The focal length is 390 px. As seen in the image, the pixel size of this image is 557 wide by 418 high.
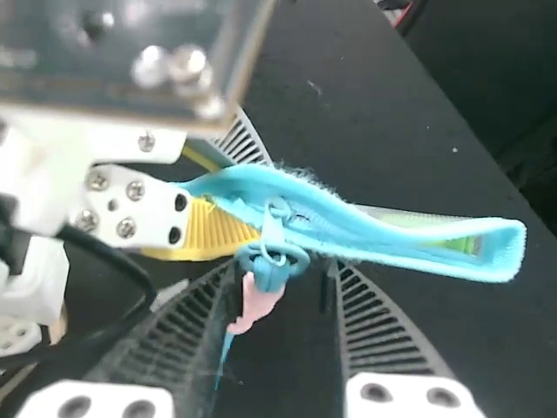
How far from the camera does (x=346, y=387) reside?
76 mm

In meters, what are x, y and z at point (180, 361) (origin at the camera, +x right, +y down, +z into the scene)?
(-0.023, 0.034, 0.088)

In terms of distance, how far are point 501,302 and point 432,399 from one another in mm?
330

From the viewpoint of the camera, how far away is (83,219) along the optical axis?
120 millimetres

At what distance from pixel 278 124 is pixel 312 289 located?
16.0 cm

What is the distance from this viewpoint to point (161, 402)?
0.07 m

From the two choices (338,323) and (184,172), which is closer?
(338,323)

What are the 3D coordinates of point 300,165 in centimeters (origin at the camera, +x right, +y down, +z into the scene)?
(1.4, -4.0, 36.0)

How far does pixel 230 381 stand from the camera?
26.4 cm

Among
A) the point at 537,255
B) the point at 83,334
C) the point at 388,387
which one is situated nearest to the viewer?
the point at 388,387

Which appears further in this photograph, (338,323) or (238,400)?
(238,400)

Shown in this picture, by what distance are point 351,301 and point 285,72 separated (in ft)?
1.13

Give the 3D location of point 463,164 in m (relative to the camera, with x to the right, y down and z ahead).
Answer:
(0.191, -0.048, 0.423)

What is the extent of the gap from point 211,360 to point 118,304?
0.641ft

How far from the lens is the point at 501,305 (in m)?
0.36

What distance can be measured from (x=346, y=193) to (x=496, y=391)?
20.2 centimetres

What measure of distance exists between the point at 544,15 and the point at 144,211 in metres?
0.61

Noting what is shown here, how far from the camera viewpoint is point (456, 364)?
1.038ft

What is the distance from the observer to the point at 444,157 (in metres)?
0.42

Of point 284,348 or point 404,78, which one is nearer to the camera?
point 284,348

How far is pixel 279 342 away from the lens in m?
0.28

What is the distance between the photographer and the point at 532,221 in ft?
1.36

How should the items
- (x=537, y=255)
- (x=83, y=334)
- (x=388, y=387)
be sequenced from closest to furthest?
(x=388, y=387) → (x=83, y=334) → (x=537, y=255)
